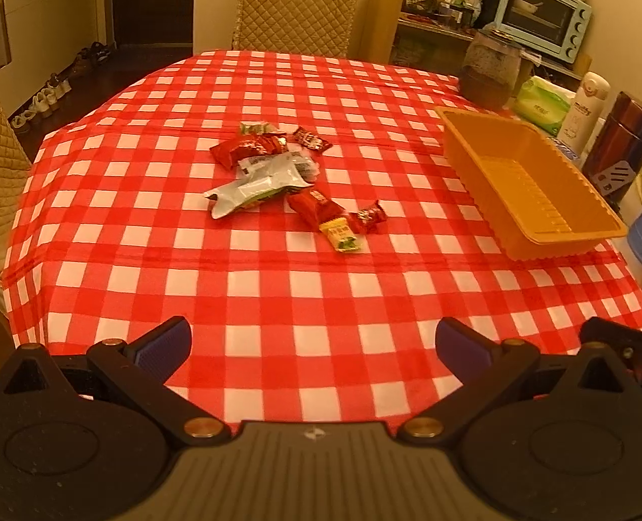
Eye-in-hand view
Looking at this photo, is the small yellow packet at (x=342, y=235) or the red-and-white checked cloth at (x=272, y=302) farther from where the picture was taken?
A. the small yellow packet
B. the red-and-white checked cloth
A. the small yellow packet

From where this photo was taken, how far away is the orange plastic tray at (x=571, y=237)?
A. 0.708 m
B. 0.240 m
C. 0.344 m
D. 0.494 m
C. 0.344 m

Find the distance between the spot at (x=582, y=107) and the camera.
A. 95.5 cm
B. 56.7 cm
B. 56.7 cm

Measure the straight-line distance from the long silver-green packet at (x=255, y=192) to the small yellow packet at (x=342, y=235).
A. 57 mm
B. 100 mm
B. 100 mm

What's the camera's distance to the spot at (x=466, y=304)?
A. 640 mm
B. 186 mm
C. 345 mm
C. 345 mm

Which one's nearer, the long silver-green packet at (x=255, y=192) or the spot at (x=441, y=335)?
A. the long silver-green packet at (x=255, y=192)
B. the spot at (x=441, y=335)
B. the spot at (x=441, y=335)

